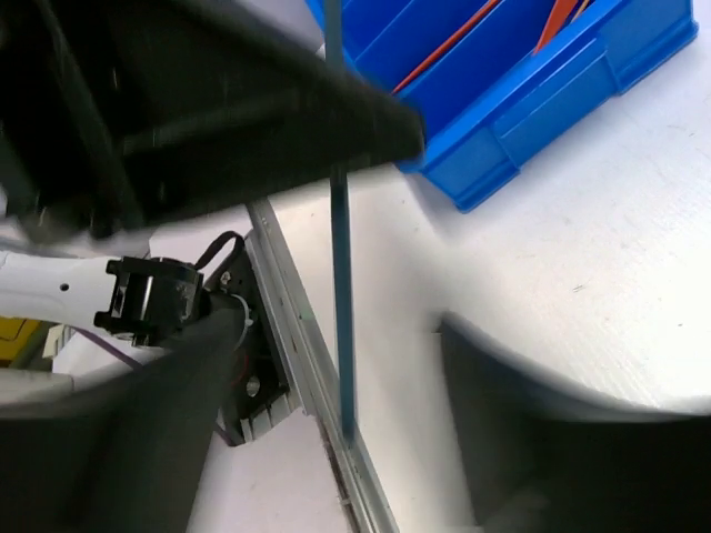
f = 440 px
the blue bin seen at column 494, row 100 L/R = right
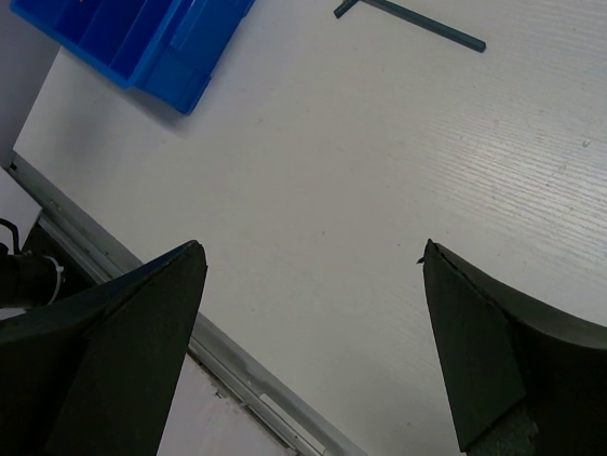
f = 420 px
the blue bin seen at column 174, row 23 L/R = left
